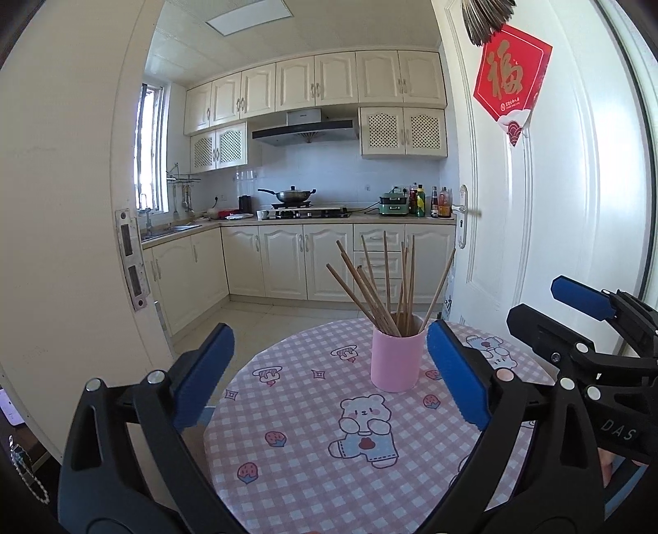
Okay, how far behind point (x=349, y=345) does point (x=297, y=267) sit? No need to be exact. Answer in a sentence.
The depth of point (x=297, y=267) exceeds that of point (x=349, y=345) by 5 feet.

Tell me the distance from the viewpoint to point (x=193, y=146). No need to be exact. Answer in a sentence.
The distance from the camera to point (x=193, y=146) is 8 feet.

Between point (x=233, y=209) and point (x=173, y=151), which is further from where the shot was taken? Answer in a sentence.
Comparing point (x=233, y=209) and point (x=173, y=151), the more distant object is point (x=233, y=209).

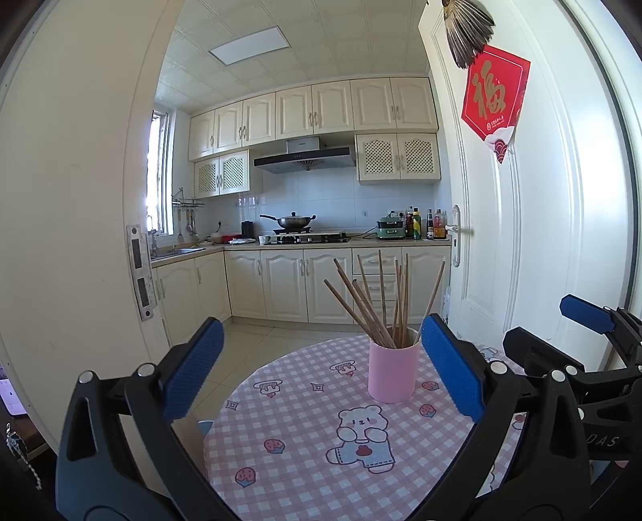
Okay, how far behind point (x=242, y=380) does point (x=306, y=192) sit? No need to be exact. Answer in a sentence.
The depth of point (x=306, y=192) exceeds that of point (x=242, y=380) by 4 feet.

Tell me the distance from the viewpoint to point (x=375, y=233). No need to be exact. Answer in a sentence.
The distance from the camera to point (x=375, y=233) is 8 feet.

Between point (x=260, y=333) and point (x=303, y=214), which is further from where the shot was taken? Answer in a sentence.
Comparing point (x=260, y=333) and point (x=303, y=214), the more distant object is point (x=303, y=214).

